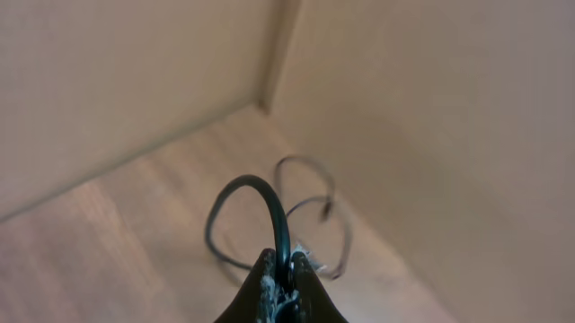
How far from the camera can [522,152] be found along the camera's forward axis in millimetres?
341

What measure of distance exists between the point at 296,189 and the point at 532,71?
1.430 ft

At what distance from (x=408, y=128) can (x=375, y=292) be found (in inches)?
12.44

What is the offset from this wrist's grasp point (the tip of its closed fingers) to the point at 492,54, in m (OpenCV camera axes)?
(0.226, -0.153, 0.223)

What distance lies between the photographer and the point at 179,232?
0.525 metres

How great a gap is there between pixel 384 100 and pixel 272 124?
0.326 meters

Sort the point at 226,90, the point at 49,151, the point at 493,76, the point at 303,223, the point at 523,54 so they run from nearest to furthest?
the point at 523,54 < the point at 493,76 < the point at 49,151 < the point at 303,223 < the point at 226,90

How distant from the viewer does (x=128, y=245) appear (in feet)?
1.622

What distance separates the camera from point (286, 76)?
59.4cm

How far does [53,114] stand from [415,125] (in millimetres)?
521

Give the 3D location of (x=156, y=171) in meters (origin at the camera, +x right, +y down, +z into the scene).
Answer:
(-0.263, 0.020, 0.582)

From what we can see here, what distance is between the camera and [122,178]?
1.826ft

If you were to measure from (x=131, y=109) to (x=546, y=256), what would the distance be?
65.4cm

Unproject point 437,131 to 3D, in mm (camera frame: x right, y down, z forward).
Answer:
(209, -43, 405)

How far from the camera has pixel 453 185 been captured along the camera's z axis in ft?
1.398

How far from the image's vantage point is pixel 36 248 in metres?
0.461

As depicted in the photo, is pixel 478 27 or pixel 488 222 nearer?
pixel 478 27

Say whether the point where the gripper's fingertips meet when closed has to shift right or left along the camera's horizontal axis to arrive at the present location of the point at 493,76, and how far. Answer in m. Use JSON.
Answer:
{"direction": "right", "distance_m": 0.233}

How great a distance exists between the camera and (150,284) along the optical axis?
47.0cm

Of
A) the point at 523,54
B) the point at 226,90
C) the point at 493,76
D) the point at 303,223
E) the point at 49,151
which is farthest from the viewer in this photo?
the point at 226,90

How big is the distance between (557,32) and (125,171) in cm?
65.8

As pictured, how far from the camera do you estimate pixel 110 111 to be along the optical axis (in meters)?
0.475

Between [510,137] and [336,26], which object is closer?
[510,137]

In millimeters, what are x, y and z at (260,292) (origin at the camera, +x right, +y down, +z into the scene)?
(-6, 29, 65)

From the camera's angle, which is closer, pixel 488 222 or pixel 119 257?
pixel 488 222

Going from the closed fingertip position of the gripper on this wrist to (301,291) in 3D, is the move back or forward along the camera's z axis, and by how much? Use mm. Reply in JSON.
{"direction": "back", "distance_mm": 29}

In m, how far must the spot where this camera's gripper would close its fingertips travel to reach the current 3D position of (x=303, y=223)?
0.506
